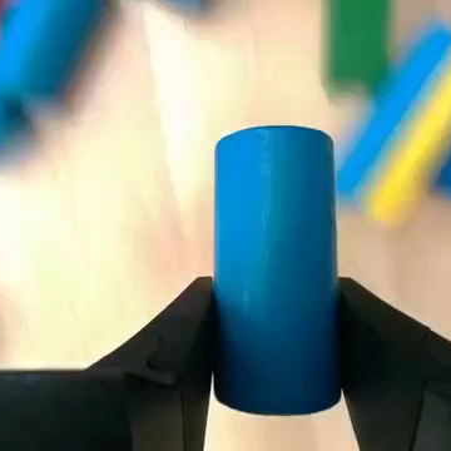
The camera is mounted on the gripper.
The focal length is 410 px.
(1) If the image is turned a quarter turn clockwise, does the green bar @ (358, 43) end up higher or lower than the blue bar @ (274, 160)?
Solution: lower
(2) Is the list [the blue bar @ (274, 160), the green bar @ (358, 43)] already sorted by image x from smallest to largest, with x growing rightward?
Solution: yes
